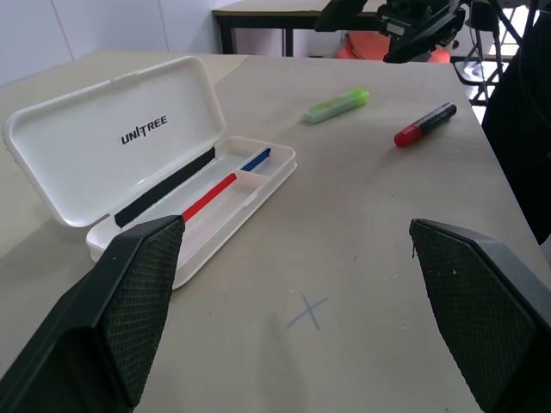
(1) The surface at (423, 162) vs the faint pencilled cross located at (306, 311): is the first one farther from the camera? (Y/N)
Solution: Y.
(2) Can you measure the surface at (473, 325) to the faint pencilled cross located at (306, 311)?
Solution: About 12.8 cm.
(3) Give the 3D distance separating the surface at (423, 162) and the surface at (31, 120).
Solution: Best guess: 31.5 cm.
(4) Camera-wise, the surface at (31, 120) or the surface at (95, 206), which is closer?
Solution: The surface at (31, 120).
